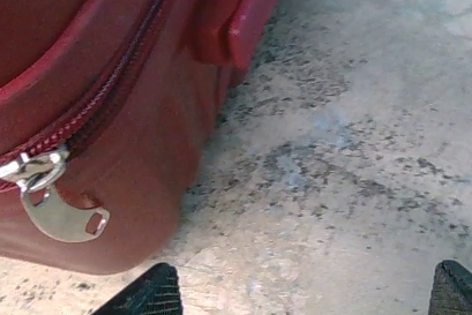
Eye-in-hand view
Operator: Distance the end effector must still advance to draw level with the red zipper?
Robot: 1.1 inches
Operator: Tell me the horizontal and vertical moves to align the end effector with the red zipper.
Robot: Left: 2.2 inches, then up: 0.9 inches
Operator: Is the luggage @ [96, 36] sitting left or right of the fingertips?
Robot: Left
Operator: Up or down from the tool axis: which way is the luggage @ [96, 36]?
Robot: Up
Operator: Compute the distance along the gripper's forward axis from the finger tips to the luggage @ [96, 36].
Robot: 1.5 inches
